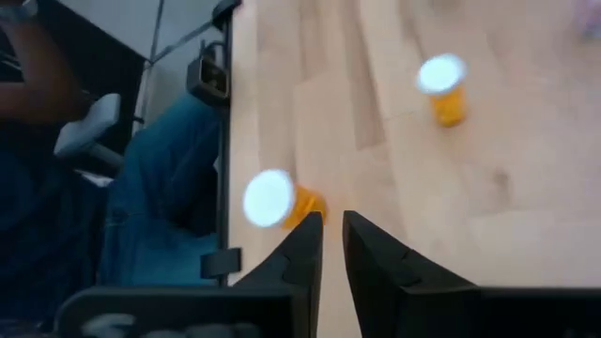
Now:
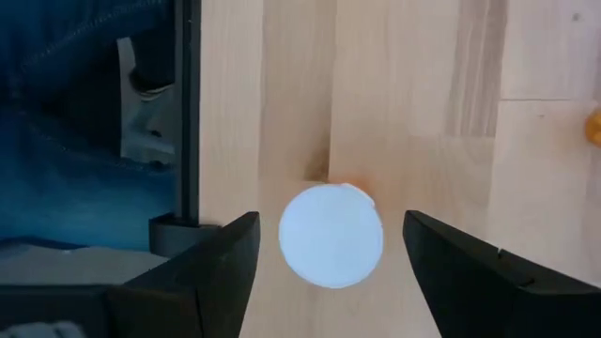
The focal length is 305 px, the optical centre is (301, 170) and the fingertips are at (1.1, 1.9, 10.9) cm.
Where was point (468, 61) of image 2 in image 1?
[360, 107]
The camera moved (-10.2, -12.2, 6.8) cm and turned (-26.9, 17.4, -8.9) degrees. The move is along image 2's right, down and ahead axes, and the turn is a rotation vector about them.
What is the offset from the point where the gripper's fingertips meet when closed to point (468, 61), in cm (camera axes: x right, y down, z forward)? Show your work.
Same point in image 1: (360, 107)
Lens distortion: small
Without the rotation = (360, 107) rotated by (26.9, -17.4, 8.9) degrees = (292, -65)
Parallax in x = 292 - 468 = -176 px
Pixels from centre = 292 - 301 = -9 px
Depth = (focal length × move right - pixels from centre × move ahead) / parallax = (305 × (-10.2) - (-9) × 6.8) / (-176) = (-3111 - (-61.2)) / (-176) = -3049.8 / (-176) = 17.3 cm
Right of the camera = (x - centre x) × depth / focal length = (468 - 301) × 17.3 / 305 = 9.5 cm
Down from the camera = (y - centre y) × depth / focal length = (61 - 170) × 17.3 / 305 = -6.2 cm
Offset = (right, down, depth) - fingertips = (9.5, -6.2, 17.3) - (1.1, 1.9, 10.9) = (8.4, -8.1, 6.4) cm
Between the fingers? no
